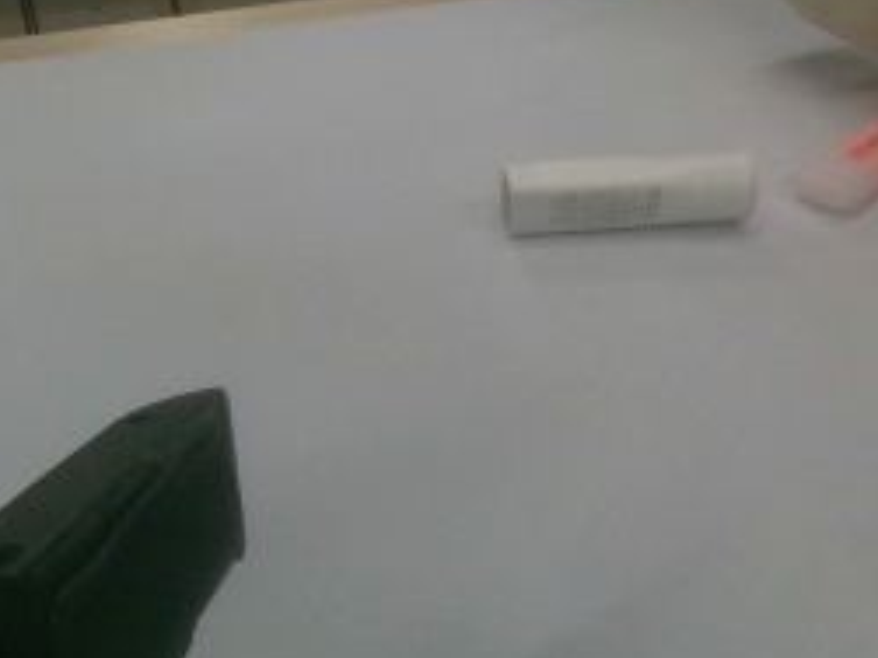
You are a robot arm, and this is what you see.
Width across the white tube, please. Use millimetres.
Approximately 24 millimeters
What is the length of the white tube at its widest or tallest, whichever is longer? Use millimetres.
Approximately 90 millimeters
